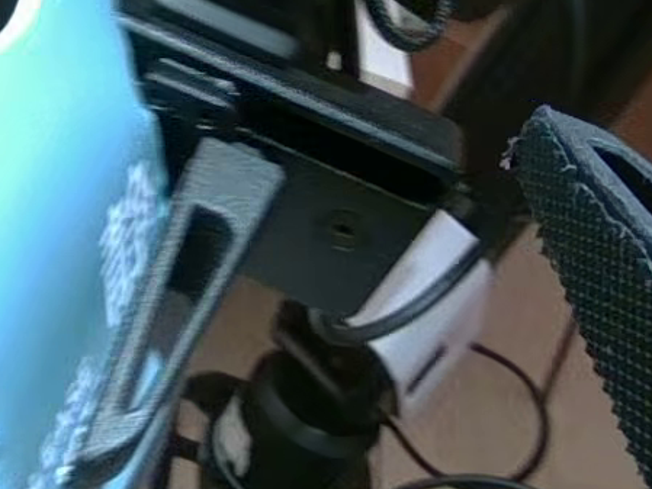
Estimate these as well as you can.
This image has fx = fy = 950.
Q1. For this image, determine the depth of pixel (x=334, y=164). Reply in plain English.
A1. It's 204 mm away.

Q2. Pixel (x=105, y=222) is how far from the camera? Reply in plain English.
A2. 154 mm or so.

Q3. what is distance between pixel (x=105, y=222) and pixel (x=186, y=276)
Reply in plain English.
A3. ~28 mm

